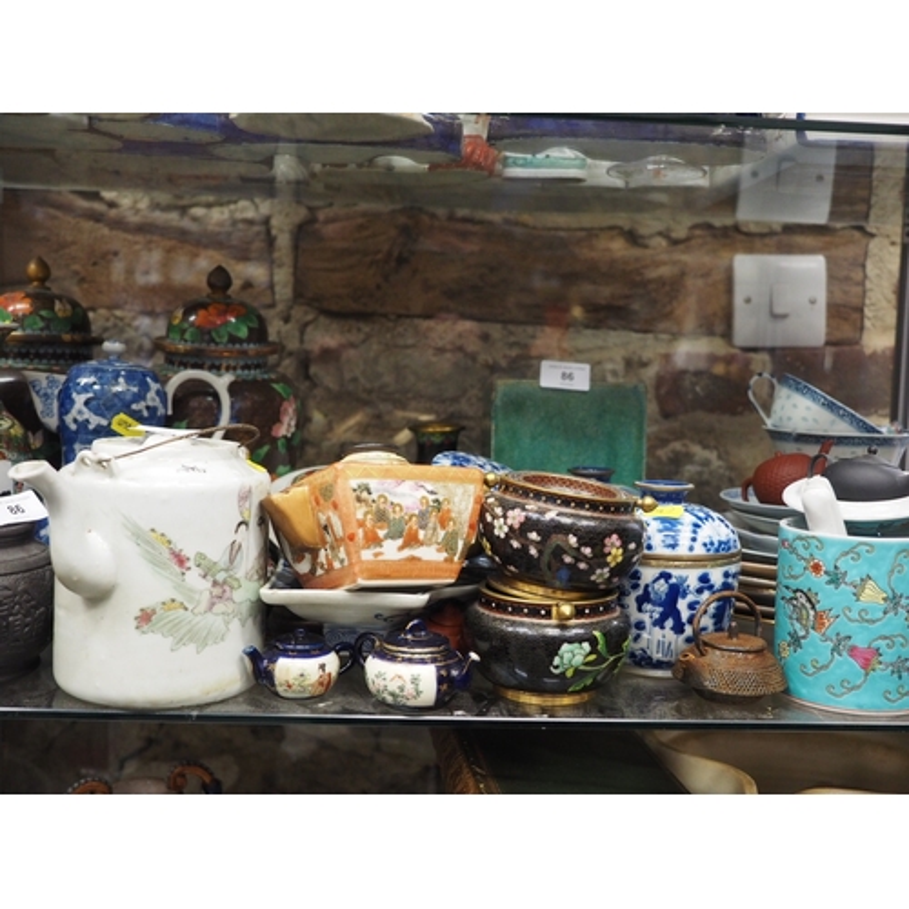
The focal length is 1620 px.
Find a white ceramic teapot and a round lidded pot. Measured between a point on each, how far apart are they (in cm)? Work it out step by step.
White ceramic teapot: pixel (153, 568), depth ≈ 99.2 cm
Round lidded pot: pixel (239, 371), depth ≈ 121.9 cm
Gap in the image plane ≈ 13.4 cm
Depth gap = 121.9 − 99.2 = 22.7 cm
Straight-line distance = √(gap in the image plane² + depth gap²) = √(13.4² + 22.7²) = 26.4 cm
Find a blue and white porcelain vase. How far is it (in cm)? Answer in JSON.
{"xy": [677, 577], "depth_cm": 106.4}
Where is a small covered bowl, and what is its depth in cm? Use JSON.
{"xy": [562, 531], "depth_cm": 99.9}
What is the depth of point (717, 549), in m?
1.071
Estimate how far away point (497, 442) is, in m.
1.385
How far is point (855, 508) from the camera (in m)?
1.037
